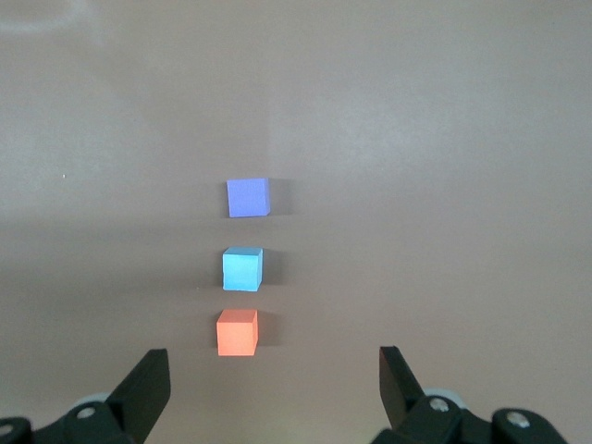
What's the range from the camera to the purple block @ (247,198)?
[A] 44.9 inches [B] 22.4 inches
B
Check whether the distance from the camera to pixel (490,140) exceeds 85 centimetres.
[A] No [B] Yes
A
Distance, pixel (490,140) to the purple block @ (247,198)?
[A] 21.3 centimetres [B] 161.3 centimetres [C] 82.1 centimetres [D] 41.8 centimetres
D
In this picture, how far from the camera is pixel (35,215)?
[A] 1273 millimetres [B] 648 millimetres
B
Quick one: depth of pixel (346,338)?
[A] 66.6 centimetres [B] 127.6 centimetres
A
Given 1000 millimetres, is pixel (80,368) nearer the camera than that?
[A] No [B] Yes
B
